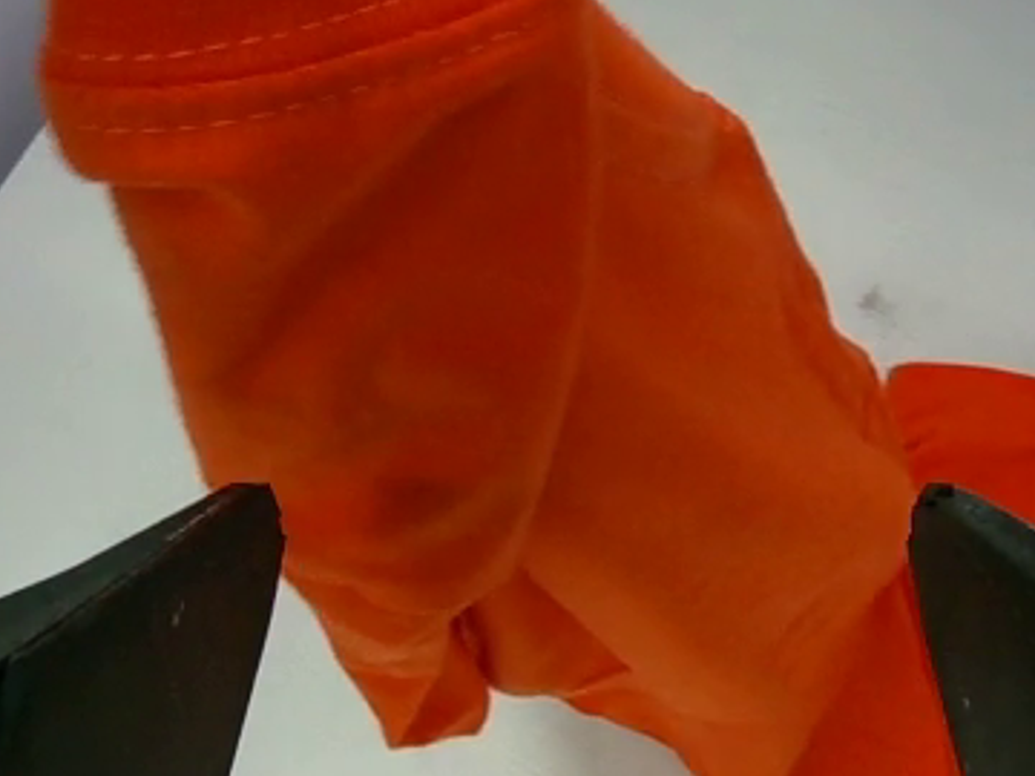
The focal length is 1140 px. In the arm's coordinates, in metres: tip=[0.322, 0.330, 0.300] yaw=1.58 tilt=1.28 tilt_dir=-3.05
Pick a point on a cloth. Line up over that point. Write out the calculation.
Cloth: at (487, 291)
Spot straight below the gripper: (740, 652)
Error right in the image ≈ -0.007 m
Error up in the image ≈ 0.022 m
Image right, in the arm's axes = (cos(yaw), sin(yaw)) = (cos(1.58), sin(1.58)) = (-0.009, 1.000)
Image up, in the arm's axes = (-sin(yaw), cos(yaw)) = (-1.000, -0.009)
Move = error right × image right + error up × image up = -0.007 × (-0.009, 1.000) + 0.022 × (-1.000, -0.009) = (-0.022, -0.007) m
Target = tip + move = (0.322, 0.330) + (-0.022, -0.007) = (0.300, 0.323) m
Distance to move = √((-0.022)² + (-0.007)²) = 0.023 m
Lined up already (within 0.02 m)? 0.023 ≥ 0.02, so no
